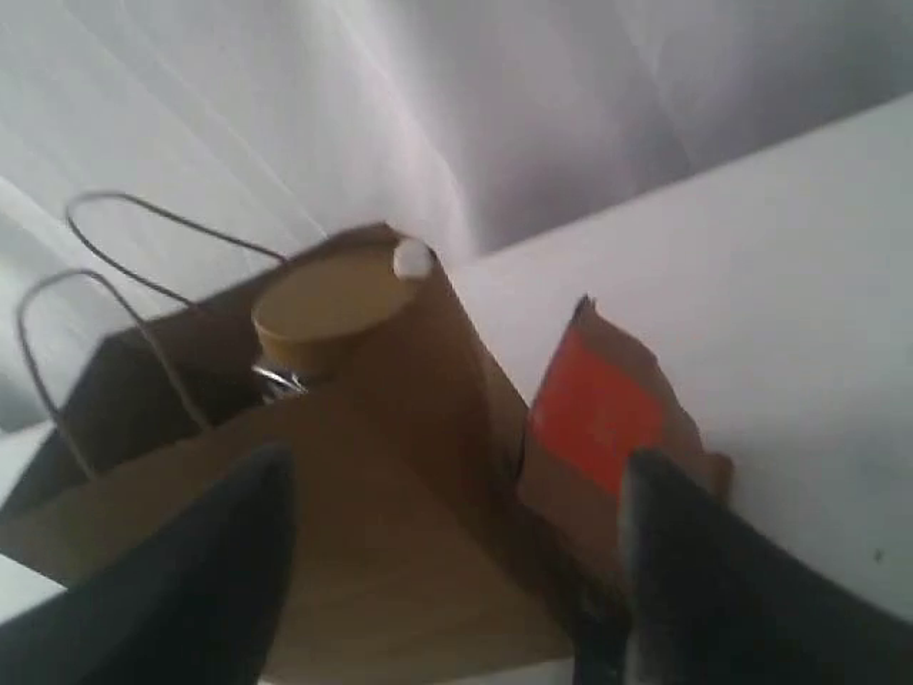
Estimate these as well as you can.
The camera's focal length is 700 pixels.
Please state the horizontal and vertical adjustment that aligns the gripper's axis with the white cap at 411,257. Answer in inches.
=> Go 0.8 inches to the left and 0.8 inches down.
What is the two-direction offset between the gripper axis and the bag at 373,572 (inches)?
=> To center the bag at 373,572 on the tool axis, the gripper moves 1.7 inches to the left and 7.3 inches down.
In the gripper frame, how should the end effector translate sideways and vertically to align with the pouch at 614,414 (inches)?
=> The in-plane displacement from the gripper axis to the pouch at 614,414 amounts to 3.5 inches to the right and 4.6 inches down.
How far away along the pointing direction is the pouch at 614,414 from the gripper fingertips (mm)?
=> Roughly 246 millimetres ahead of the tips.
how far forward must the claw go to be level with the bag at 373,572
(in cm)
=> 20.1 centimetres or so.
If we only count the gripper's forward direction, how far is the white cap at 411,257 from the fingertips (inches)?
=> The white cap at 411,257: 9.1 inches.
